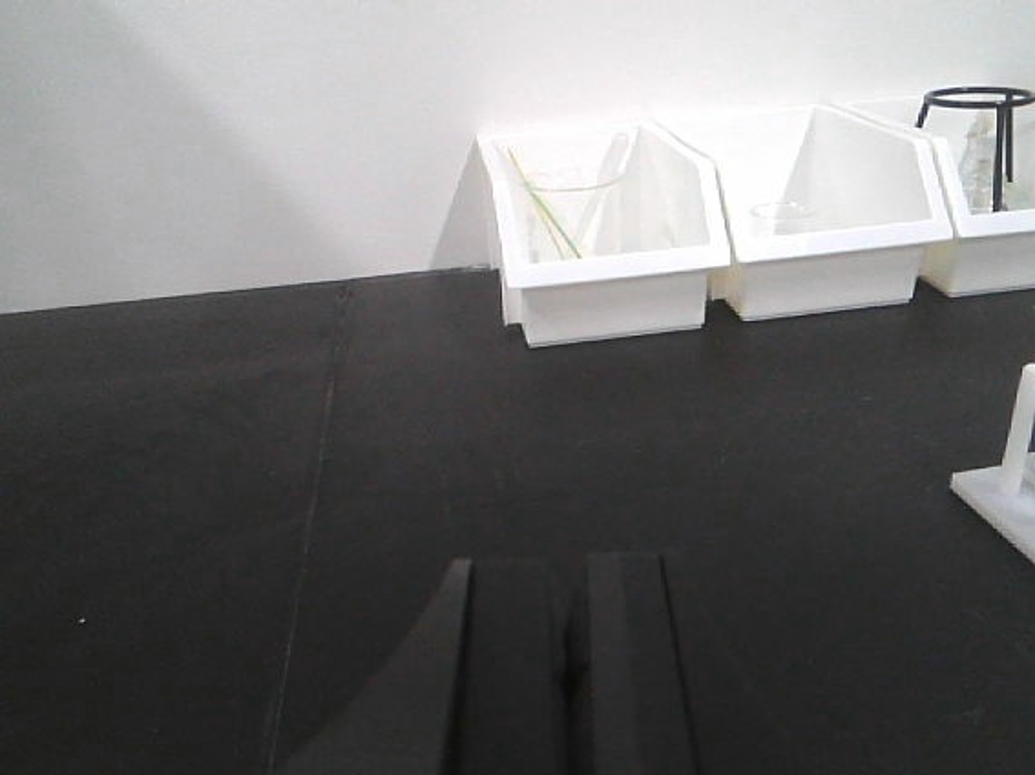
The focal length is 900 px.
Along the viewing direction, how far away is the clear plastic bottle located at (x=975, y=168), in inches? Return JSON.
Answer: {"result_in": 28.1}
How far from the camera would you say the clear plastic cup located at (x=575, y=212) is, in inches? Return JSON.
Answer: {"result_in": 30.2}
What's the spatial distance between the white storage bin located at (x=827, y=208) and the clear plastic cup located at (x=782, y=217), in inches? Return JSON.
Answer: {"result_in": 2.4}
